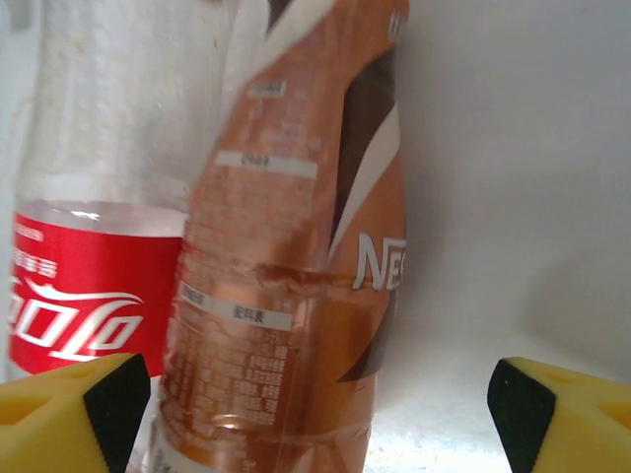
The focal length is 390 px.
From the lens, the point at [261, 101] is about 0.09 metres away.
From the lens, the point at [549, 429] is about 0.07 metres away.
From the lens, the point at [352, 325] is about 0.08 metres away.
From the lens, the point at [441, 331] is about 0.12 metres away.
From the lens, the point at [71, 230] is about 0.10 metres away.
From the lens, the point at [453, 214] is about 0.11 metres away.
